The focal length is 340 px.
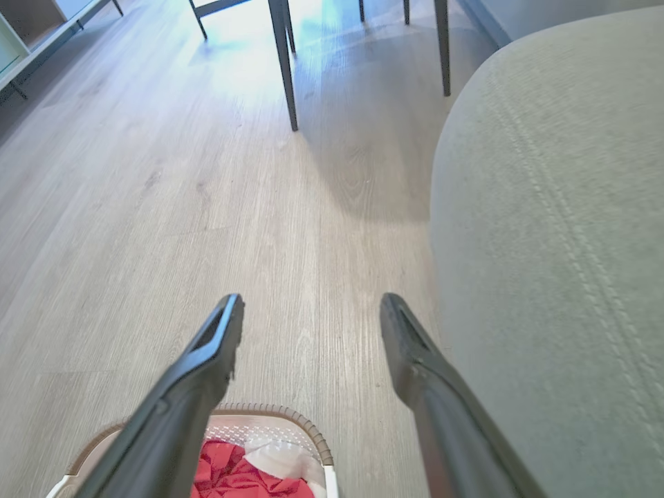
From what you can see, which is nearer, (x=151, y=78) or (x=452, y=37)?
(x=452, y=37)

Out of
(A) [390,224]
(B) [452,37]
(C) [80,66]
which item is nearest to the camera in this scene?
(A) [390,224]

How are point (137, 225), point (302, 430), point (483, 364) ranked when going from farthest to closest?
point (137, 225) > point (302, 430) > point (483, 364)

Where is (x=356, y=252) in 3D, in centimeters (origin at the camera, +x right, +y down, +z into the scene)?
(4.6, 0.6, 64.6)

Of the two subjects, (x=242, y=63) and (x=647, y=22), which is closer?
(x=647, y=22)

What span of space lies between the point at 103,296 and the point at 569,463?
32.17 inches

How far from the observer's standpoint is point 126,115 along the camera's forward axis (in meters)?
1.223

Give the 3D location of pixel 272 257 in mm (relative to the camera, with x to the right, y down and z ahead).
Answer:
(-119, 18, 678)

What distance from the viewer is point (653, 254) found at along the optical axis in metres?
0.169

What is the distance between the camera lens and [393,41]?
1.105 metres

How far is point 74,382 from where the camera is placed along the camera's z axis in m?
0.596

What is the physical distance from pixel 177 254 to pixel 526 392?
2.323ft

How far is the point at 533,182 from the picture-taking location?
226 millimetres

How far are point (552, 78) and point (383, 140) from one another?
0.575 meters

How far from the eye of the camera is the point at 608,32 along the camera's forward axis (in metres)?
0.285

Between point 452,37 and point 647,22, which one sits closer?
point 647,22

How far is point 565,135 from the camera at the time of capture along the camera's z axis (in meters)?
0.231

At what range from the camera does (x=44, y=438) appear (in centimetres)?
53.1

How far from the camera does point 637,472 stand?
14.6 cm

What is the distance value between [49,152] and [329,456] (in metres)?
1.464

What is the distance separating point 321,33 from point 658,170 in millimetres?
1328

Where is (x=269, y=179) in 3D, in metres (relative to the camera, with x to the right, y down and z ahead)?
(-0.153, -0.170, 0.829)

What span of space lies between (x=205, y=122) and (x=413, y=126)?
2.136ft
